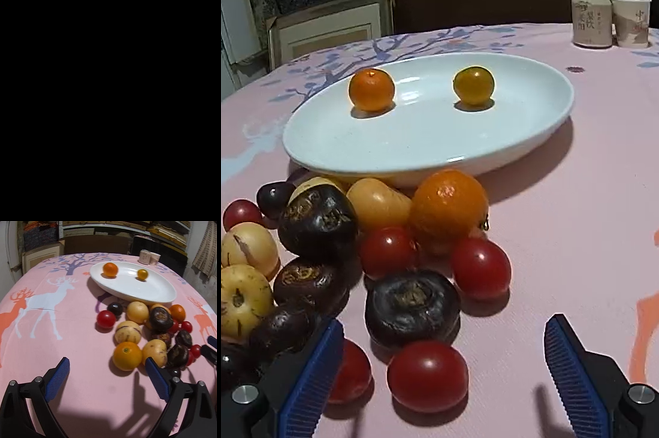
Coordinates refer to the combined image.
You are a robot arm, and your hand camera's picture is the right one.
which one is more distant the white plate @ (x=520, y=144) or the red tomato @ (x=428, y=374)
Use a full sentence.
As for the white plate @ (x=520, y=144) and the red tomato @ (x=428, y=374), the farther away is the white plate.
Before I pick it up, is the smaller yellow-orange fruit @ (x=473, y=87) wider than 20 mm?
Yes
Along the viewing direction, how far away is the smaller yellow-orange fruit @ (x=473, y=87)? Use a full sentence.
The range from the camera to the smaller yellow-orange fruit @ (x=473, y=87) is 326 mm.
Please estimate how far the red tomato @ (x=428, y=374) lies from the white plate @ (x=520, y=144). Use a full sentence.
The distance separating the red tomato @ (x=428, y=374) and the white plate @ (x=520, y=144) is roughly 152 mm.
